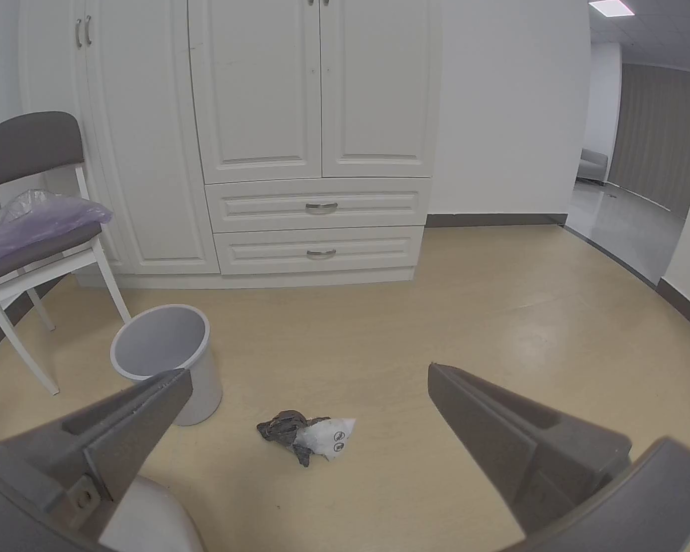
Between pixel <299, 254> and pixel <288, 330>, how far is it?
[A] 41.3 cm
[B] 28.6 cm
[B] 28.6 cm
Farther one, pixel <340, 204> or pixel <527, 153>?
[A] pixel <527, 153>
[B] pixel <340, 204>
[A] pixel <527, 153>
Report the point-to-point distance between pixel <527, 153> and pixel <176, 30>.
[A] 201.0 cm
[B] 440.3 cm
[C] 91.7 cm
[A] 201.0 cm
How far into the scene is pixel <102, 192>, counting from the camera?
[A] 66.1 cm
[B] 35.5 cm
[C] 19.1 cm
[A] 66.1 cm
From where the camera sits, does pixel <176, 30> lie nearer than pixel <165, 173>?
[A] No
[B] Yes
[B] Yes
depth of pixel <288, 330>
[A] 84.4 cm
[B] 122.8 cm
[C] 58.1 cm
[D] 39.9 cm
[A] 84.4 cm
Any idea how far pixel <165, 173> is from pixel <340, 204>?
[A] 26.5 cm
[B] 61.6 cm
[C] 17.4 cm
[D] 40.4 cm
[B] 61.6 cm
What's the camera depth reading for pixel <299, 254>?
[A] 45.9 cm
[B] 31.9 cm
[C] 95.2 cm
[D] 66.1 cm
[C] 95.2 cm
